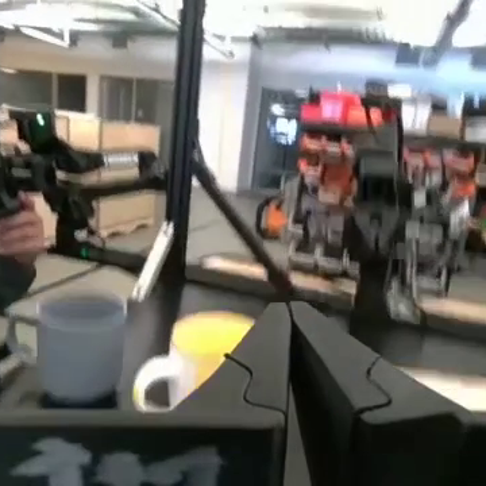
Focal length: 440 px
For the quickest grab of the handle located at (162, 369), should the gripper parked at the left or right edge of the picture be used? left
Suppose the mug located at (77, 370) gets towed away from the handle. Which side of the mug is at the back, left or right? right
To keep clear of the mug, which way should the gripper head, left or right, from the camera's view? right
